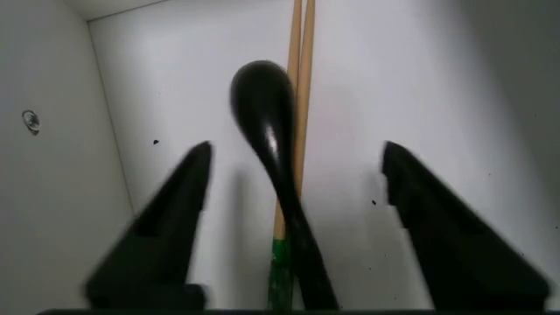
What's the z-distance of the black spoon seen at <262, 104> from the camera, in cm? Its depth is about 13.7 centimeters.
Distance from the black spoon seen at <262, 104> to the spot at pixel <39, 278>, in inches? Roughly 4.3 inches in a straight line.
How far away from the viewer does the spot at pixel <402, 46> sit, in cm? 17.7 centimeters.
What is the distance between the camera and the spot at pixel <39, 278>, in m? It's 0.098 meters away.
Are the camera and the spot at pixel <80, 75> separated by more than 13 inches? No
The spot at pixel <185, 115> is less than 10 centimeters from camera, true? No
